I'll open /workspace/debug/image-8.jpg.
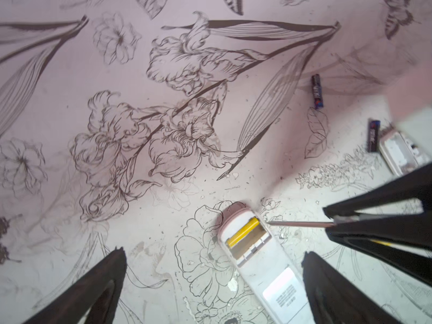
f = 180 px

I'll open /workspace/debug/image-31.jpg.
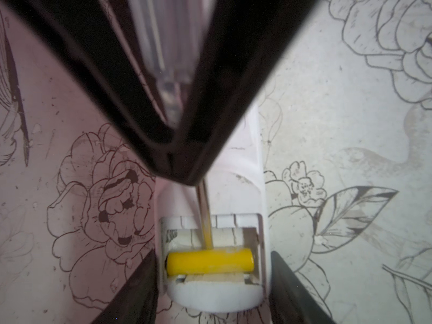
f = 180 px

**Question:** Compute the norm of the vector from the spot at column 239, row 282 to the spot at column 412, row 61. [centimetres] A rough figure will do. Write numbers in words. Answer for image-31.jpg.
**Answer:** fourteen centimetres

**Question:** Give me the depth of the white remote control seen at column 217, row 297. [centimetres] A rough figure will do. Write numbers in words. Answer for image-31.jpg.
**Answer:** nine centimetres

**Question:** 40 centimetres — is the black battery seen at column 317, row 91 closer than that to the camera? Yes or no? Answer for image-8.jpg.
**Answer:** yes

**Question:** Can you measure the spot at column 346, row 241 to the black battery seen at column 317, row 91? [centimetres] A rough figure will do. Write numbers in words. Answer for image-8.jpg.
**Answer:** eighteen centimetres

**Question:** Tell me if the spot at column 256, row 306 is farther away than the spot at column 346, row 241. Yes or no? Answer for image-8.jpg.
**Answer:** yes

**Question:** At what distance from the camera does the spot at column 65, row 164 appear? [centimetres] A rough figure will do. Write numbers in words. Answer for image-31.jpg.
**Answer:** twelve centimetres

